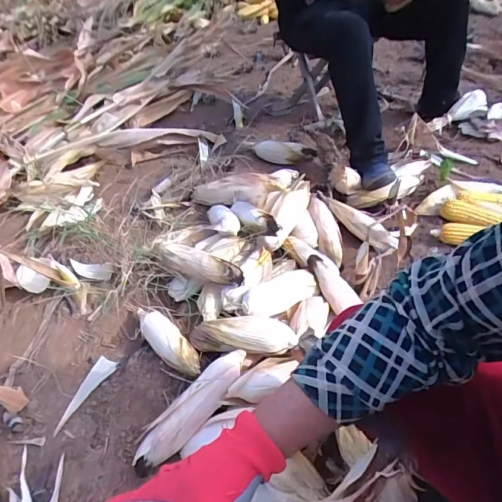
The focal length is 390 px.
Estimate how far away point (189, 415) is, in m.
0.678
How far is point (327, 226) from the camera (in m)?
1.037
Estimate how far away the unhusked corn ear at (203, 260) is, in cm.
92.5
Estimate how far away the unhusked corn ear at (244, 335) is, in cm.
78.5
